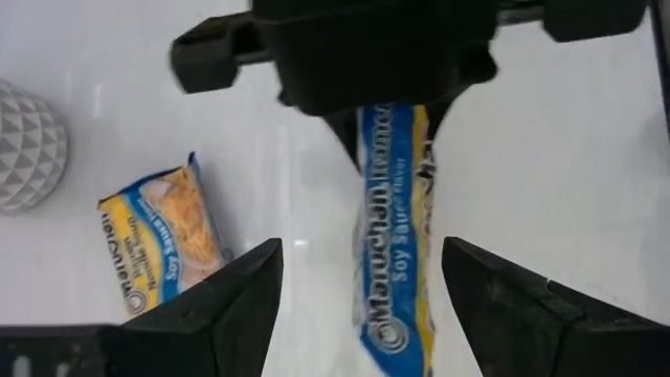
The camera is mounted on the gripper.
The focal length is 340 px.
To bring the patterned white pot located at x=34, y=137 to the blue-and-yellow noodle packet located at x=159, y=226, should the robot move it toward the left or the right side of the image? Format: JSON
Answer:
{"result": "right"}
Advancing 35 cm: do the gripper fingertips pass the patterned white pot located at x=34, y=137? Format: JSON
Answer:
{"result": true}
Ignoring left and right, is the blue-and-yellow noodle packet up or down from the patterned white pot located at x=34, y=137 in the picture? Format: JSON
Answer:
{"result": "down"}
